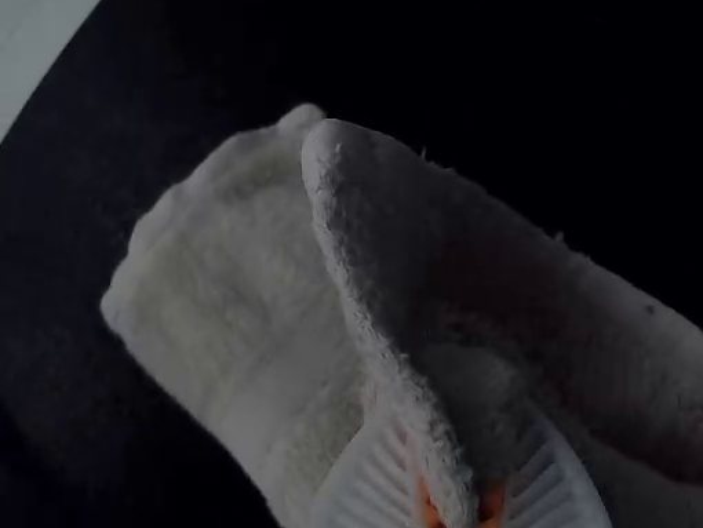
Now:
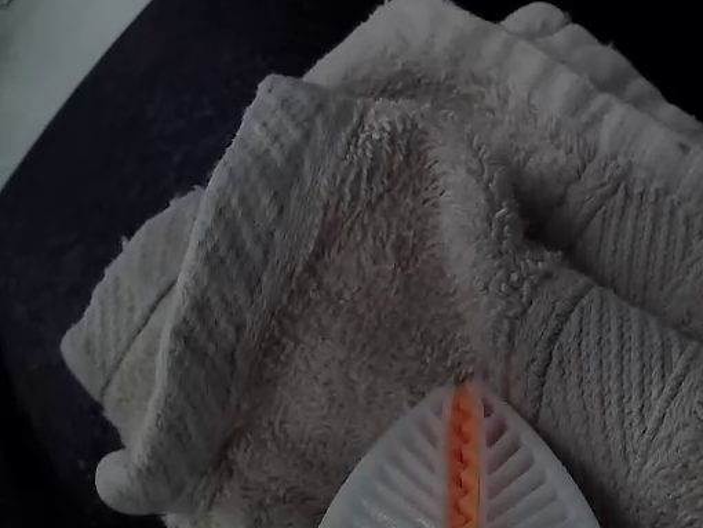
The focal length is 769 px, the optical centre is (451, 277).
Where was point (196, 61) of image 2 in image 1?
[100, 120]
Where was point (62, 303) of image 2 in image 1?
[22, 319]
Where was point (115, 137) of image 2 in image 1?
[43, 185]
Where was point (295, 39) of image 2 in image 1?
[173, 102]
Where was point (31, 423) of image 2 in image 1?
[10, 414]
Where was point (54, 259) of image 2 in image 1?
[9, 286]
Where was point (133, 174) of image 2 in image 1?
[63, 214]
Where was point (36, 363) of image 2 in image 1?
[8, 368]
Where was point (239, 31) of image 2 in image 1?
[130, 95]
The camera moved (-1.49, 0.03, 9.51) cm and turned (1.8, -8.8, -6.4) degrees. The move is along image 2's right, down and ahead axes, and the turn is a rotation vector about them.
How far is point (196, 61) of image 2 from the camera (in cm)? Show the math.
Same point in image 1: (100, 120)
Lens distortion: too large to triangulate
Estimated depth ~ 28.2 cm
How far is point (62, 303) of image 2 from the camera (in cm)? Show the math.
Same point in image 1: (22, 319)
Lens distortion: too large to triangulate
Estimated depth ~ 26.0 cm
